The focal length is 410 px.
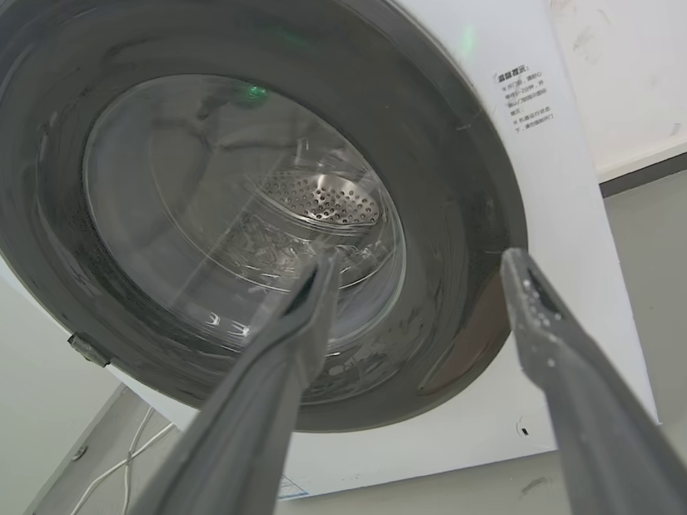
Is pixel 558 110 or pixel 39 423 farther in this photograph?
pixel 39 423

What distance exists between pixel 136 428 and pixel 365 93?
1.343 meters

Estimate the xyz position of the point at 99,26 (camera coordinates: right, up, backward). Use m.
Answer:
(-0.159, 0.152, -0.288)

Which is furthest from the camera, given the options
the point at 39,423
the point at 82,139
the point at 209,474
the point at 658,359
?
the point at 39,423

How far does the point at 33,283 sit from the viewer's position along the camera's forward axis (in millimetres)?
468

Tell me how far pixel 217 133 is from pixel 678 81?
871mm

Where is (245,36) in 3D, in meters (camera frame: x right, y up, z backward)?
(-0.062, 0.141, -0.267)

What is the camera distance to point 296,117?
1.234ft

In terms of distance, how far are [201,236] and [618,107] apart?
0.835 meters

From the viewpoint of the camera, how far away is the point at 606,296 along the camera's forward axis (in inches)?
14.30

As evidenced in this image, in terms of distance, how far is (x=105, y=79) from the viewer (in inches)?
12.87

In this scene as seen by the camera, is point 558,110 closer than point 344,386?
Yes

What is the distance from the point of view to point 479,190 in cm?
26.8

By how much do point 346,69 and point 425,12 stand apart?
6.7 cm

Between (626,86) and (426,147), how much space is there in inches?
29.64

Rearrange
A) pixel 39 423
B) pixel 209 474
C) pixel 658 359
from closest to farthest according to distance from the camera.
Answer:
pixel 209 474 → pixel 658 359 → pixel 39 423

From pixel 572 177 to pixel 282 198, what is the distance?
28.9cm

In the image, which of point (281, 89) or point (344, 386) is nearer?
point (281, 89)

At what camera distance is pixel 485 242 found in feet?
0.964

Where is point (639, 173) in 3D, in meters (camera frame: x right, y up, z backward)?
(0.682, 0.194, -0.842)

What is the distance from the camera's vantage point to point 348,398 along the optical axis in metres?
0.458

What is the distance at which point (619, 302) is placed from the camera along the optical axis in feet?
1.199

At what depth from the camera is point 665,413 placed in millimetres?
501
